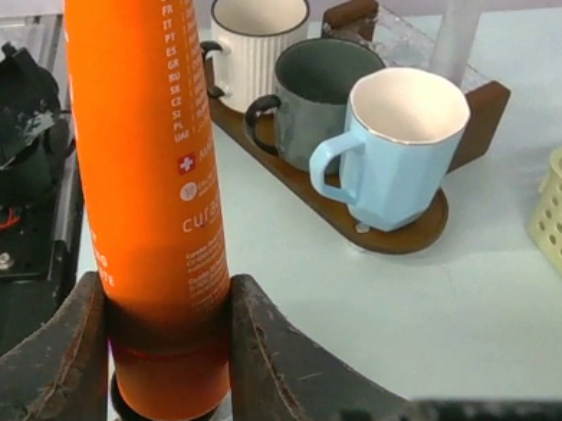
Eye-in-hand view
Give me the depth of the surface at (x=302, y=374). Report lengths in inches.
about 3.4 inches
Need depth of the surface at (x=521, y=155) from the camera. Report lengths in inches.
about 24.9 inches
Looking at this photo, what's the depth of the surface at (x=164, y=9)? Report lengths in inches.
about 3.6 inches
